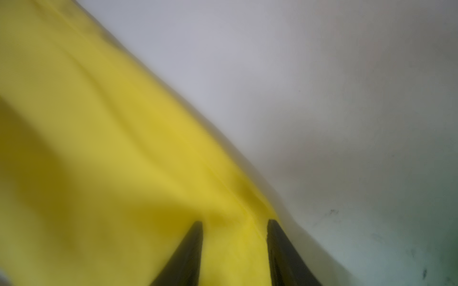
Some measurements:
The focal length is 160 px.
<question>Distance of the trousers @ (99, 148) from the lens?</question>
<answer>0.126 m</answer>
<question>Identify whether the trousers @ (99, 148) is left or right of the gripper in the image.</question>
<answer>Left</answer>
